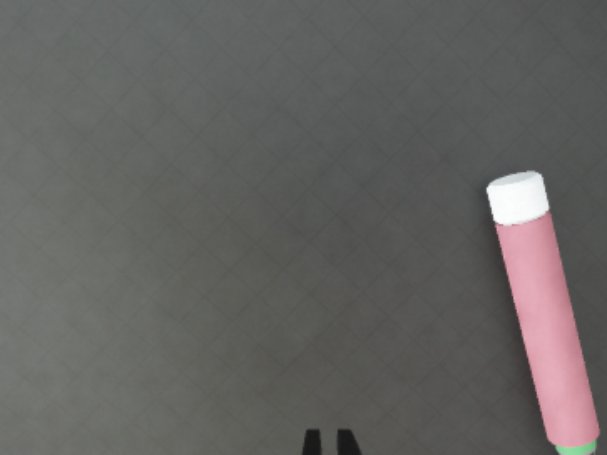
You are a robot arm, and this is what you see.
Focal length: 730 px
What's the distance to the marker at (547, 327) from the camera position? Measure in mm. Tell me briefly.
195mm or so.
What distance separates the surface at (142, 214) from the camera? Measure in mm. Tell me briefly.
The camera is 197mm from the surface at (142, 214).
Please tell me the depth of the surface at (440, 151) as seen from the camera. Measure in mm. Tell me briefly.
Close to 199mm.
What's the camera's distance to the surface at (66, 424)? Measure in mm. Tell me briefly.
Maybe 206mm.
Looking at this photo, what's the depth of the surface at (290, 211)? Measure in mm. Tell me briefly.
Looks like 199mm.
How far back from the lens is the surface at (174, 387)? Measure in mm. Tell me briefly.
206mm.
What distance separates the surface at (199, 57) from the camera? Measure in mm. Tell me briefly.
About 191mm from the camera.
